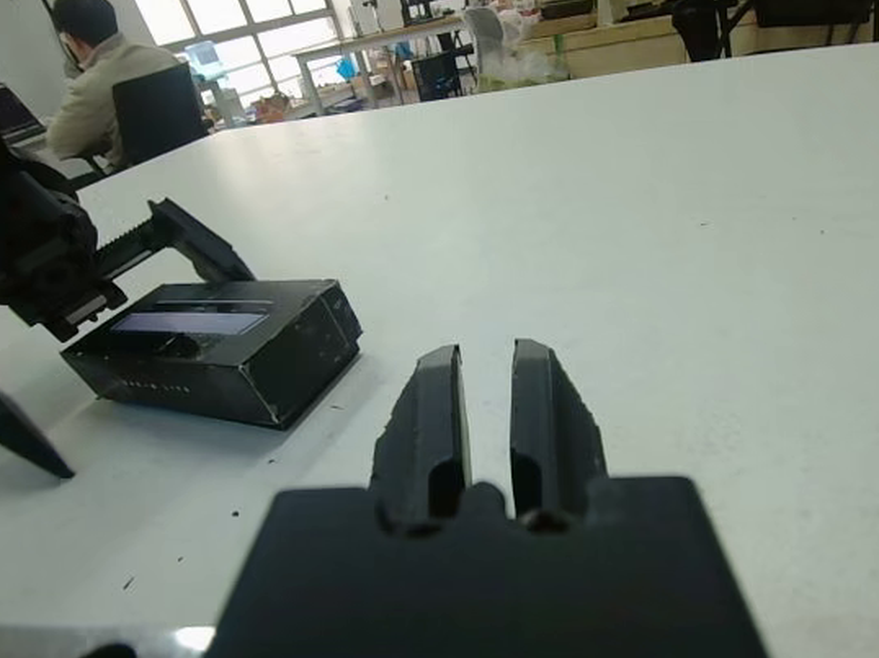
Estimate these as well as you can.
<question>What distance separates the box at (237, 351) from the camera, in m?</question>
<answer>about 0.165m</answer>
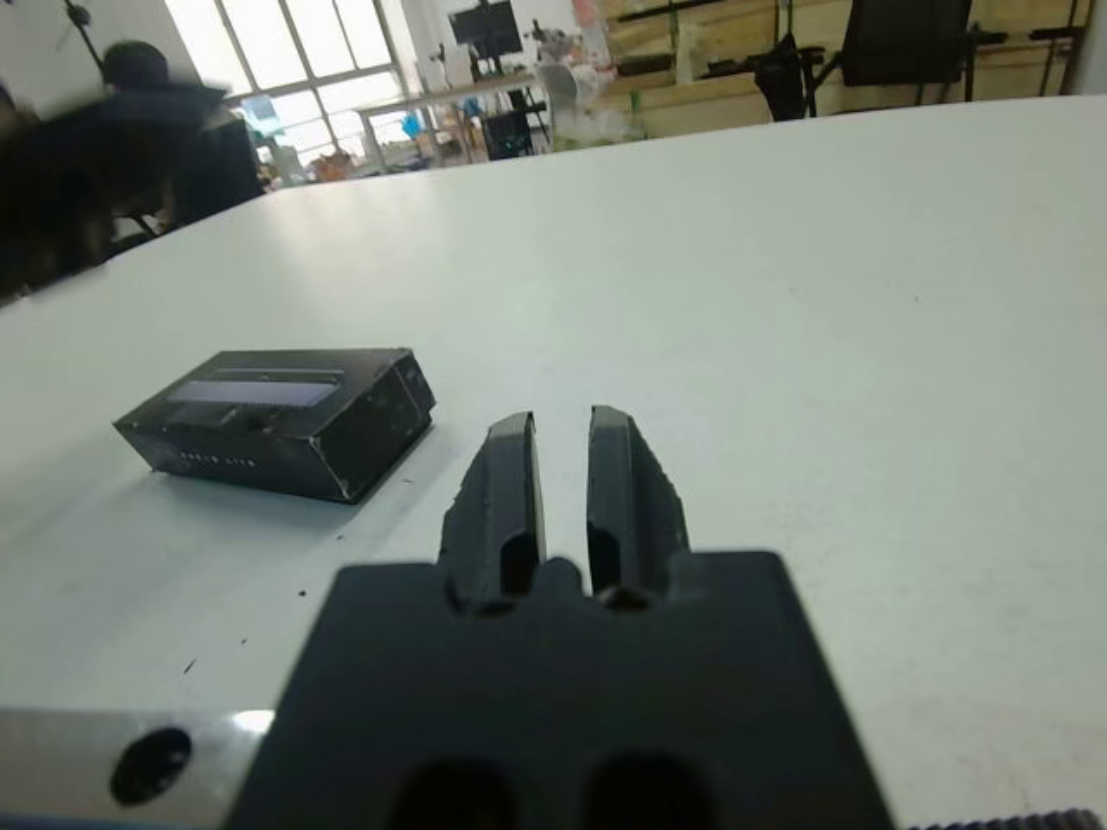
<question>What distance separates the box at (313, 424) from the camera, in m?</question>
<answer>about 0.166m</answer>
